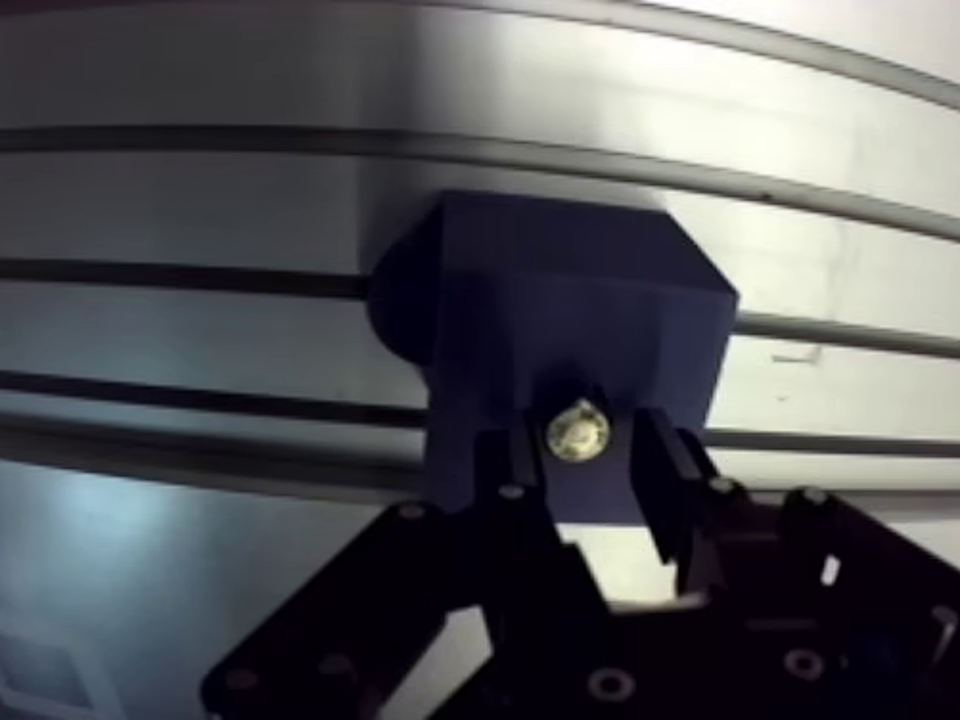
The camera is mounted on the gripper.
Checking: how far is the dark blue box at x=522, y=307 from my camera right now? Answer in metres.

approximately 0.170m

